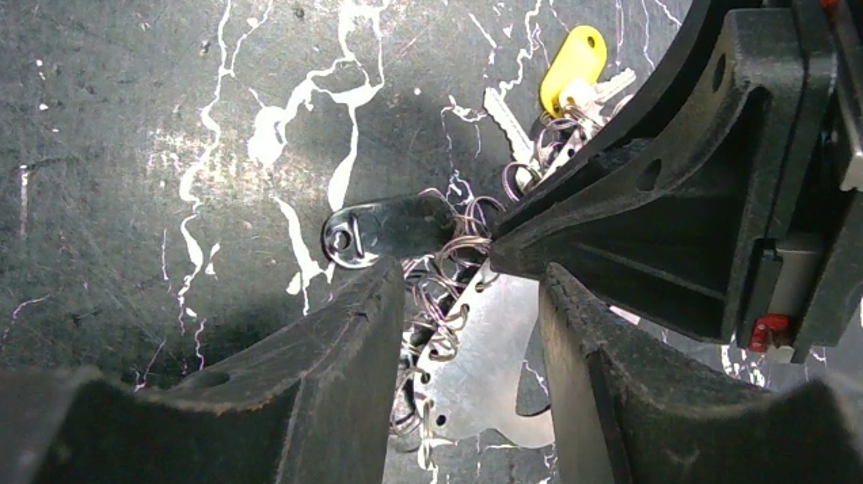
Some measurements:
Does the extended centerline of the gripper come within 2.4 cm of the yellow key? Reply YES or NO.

NO

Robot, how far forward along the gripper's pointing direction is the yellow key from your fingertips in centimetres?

Roughly 13.2 cm

